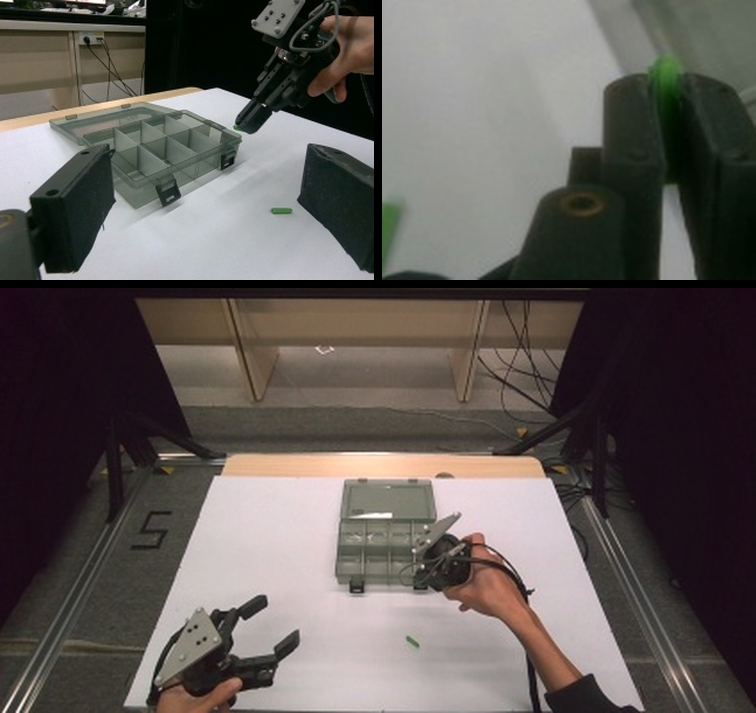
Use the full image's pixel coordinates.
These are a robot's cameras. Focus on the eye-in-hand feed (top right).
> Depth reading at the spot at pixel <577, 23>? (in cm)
18.7 centimetres
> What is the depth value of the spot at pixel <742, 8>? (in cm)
18.6 centimetres
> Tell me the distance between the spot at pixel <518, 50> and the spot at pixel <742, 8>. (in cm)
8.2 centimetres
